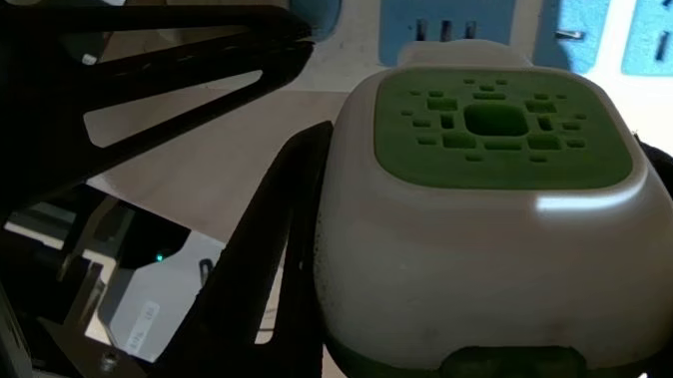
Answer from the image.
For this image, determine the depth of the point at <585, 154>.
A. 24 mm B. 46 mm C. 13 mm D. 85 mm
D
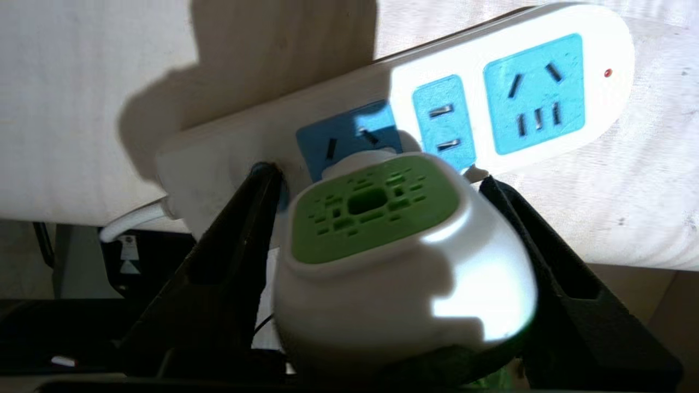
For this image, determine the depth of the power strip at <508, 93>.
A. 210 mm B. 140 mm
B
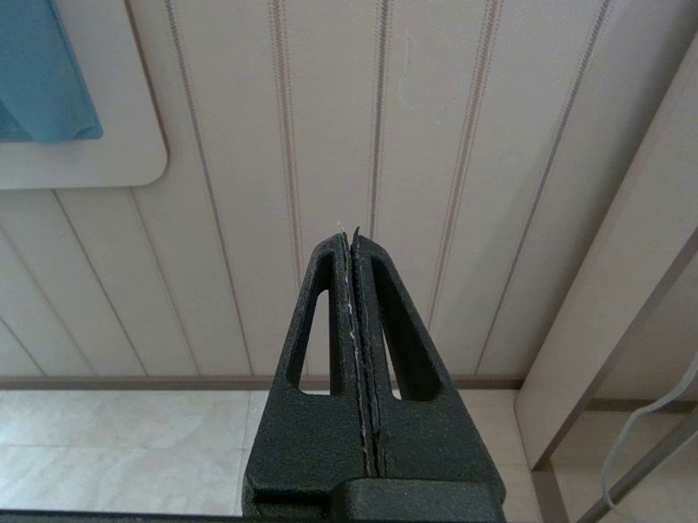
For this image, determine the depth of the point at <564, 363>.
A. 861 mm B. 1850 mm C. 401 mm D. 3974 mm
A
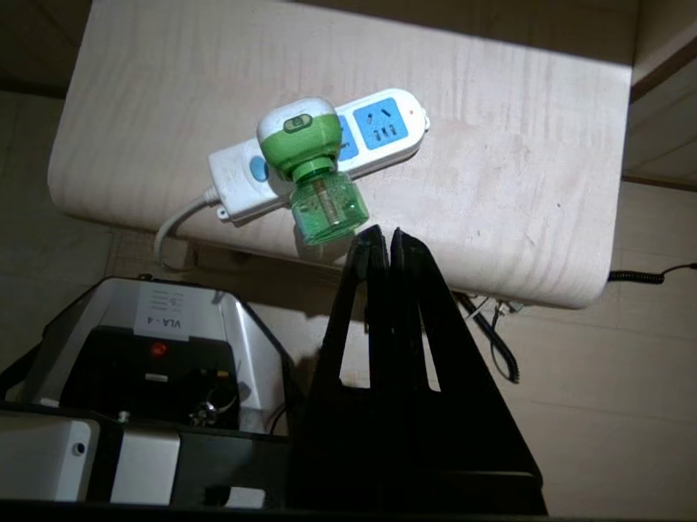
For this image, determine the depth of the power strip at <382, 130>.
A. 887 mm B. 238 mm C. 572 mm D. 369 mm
D
